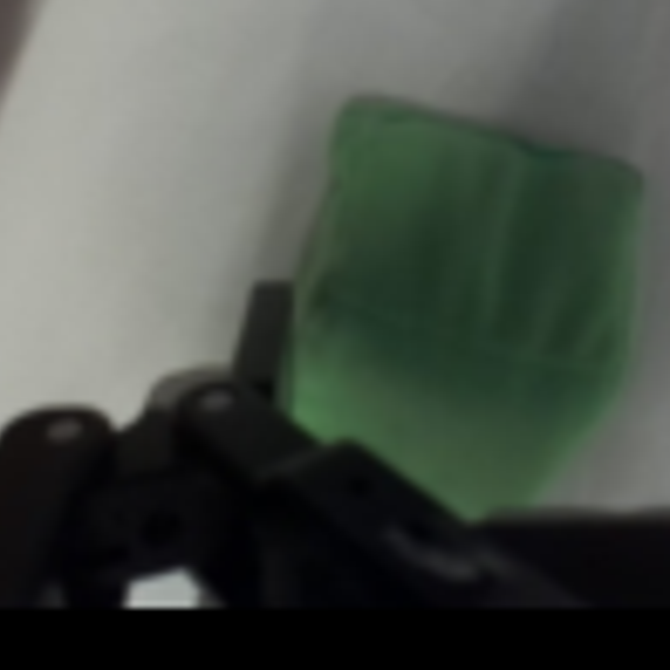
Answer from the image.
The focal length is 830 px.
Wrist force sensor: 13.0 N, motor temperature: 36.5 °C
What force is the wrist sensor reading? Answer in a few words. 13.0 N
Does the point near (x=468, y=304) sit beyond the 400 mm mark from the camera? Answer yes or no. No.
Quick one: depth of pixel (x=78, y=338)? 234 mm or so.
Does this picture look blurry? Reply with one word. Yes
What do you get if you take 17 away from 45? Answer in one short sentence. Taking 17 away from 45 leaves 28.
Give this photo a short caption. Green blocky object beside a black gripper
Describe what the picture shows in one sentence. A green, block-shaped object sits against a pale grey surface, with black gripper parts in front of it along the bottom.
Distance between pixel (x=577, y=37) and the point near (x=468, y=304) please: Just about 80 mm.
